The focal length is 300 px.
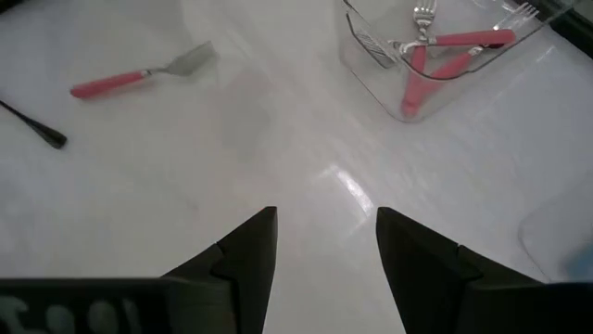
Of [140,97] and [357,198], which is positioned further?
[140,97]

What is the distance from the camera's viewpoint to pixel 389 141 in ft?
1.16

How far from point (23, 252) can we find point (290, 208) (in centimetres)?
30.9

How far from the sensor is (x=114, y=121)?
38.4cm

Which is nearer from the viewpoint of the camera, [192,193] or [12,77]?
[192,193]

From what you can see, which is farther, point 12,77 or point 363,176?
point 12,77

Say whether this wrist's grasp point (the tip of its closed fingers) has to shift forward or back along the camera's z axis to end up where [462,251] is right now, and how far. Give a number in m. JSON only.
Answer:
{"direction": "back", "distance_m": 0.038}

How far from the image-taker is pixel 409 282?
0.264ft

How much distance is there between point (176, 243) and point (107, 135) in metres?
0.17

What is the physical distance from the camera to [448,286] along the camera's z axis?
0.207ft

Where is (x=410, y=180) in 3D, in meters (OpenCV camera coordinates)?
(0.125, 0.013, 0.338)

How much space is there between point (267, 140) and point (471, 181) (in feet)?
0.78

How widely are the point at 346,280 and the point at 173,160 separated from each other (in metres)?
0.24

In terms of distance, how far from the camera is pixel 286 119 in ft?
1.21

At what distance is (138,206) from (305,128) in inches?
8.49

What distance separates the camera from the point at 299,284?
0.31 metres

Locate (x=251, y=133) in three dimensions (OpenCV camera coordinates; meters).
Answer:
(-0.059, -0.044, 0.366)

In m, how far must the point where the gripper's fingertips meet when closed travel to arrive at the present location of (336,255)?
0.23

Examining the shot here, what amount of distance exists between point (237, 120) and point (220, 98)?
40mm

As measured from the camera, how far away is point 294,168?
13.78 inches

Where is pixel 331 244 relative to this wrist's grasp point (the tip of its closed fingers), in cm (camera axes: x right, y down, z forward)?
(2.3, 6.2, 21.4)

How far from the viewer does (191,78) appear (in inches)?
15.62

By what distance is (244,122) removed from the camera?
371 millimetres

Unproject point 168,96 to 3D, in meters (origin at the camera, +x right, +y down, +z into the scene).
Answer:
(-0.173, -0.095, 0.390)

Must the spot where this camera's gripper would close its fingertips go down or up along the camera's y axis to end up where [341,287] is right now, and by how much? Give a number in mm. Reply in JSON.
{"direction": "down", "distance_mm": 104}
